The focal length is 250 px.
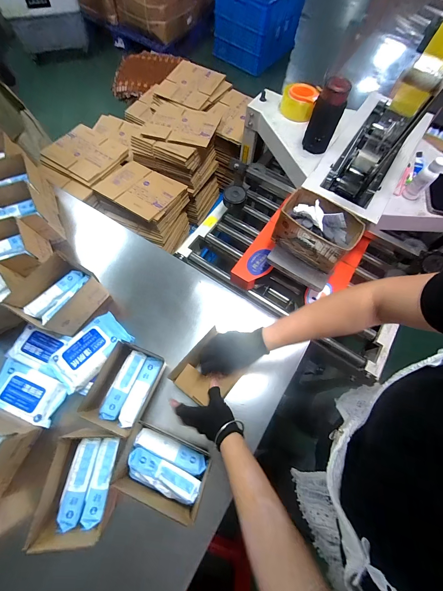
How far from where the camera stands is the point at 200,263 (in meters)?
0.819

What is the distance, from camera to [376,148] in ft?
2.427

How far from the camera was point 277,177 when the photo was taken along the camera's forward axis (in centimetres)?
103.1

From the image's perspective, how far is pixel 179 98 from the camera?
1083 mm

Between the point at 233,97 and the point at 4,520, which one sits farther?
the point at 233,97

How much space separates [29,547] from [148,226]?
2.804 feet

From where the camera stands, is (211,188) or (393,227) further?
(211,188)

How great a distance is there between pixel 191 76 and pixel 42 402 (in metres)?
1.416

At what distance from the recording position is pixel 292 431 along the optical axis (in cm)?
86.3

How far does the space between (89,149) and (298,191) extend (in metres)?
0.869

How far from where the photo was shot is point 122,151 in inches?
39.52

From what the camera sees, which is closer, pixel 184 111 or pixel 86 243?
pixel 86 243

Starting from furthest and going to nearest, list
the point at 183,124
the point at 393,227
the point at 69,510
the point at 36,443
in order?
the point at 183,124, the point at 393,227, the point at 36,443, the point at 69,510

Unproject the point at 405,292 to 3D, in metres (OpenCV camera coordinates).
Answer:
(0.264, -0.004, 0.358)

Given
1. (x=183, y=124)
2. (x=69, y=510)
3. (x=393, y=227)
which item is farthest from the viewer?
(x=183, y=124)

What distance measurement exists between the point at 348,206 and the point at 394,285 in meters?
0.350

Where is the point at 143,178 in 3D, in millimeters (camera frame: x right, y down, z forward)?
(-299, -450, 955)

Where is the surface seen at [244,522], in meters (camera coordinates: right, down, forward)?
(0.031, 0.308, 0.338)

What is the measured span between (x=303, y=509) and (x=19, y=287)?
76.2 cm

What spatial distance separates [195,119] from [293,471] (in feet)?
3.954

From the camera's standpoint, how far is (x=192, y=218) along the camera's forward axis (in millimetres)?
1129

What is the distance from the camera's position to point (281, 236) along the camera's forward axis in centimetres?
67.9

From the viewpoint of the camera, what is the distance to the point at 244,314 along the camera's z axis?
30.15 inches
